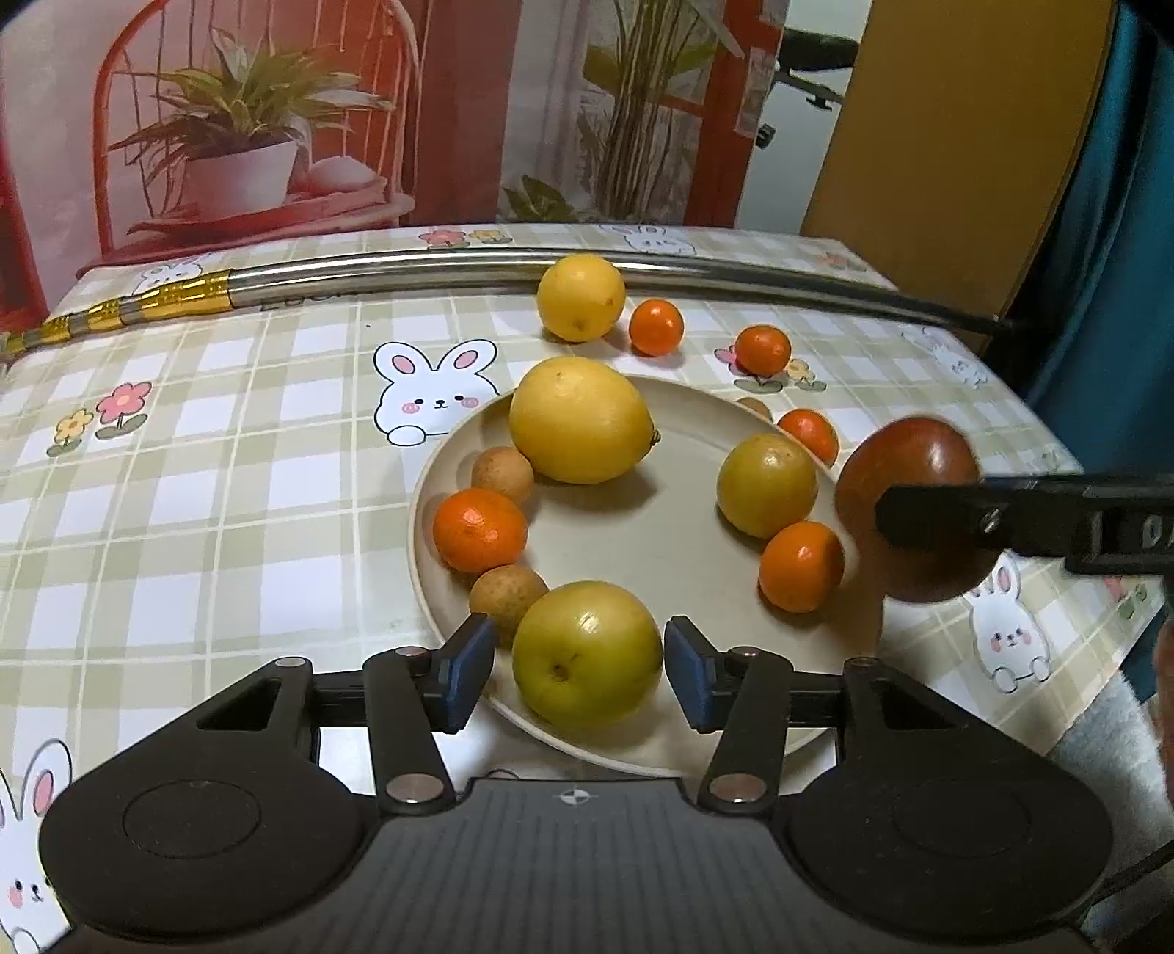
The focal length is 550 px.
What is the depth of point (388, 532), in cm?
22.4
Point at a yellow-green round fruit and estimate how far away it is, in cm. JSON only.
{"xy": [588, 641], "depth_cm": 13.9}
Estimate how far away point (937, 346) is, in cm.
45.0
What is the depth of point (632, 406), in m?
0.226
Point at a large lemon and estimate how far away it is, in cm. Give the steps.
Position in the image: (580, 422)
Edges: (533, 367), (623, 473)
Apparent size = √((623 - 533)² + (473 - 367)²) = 139 px
True size ≈ 5.8 cm
Distance from the camera = focal length × true size / apparent size = 550 × 5.8 / 139 = 22.9 cm
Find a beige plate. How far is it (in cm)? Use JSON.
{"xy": [650, 531], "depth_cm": 24.0}
